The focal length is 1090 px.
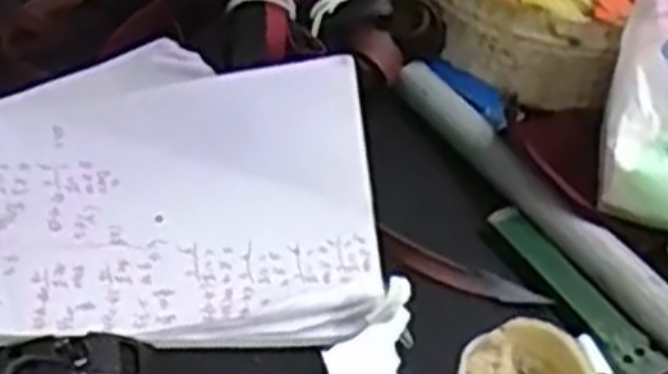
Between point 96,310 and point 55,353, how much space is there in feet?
0.113

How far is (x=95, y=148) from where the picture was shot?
0.480 metres

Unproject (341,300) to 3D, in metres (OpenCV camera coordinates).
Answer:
(0.003, 0.045, 0.432)

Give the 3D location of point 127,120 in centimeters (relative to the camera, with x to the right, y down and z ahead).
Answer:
(-9.2, -2.9, 48.4)

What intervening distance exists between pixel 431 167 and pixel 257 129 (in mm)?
120

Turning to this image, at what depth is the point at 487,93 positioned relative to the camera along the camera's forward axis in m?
0.561

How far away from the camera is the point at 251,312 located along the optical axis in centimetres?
42.9

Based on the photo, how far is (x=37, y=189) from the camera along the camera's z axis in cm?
46.8

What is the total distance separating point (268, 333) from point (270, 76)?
12.1 centimetres

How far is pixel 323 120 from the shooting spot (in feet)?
1.536

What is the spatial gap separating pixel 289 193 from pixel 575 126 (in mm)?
160

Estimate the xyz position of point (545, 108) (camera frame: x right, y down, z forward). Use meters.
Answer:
(0.106, -0.039, 0.558)

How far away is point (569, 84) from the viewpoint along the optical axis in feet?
1.799

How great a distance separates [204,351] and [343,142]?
0.357 ft

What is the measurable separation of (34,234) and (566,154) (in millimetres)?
247

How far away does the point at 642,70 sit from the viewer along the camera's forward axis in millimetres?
467

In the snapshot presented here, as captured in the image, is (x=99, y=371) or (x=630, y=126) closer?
(x=99, y=371)

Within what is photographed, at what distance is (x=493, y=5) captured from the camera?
0.537m

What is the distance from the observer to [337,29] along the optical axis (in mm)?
541

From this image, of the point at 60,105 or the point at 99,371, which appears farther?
the point at 60,105
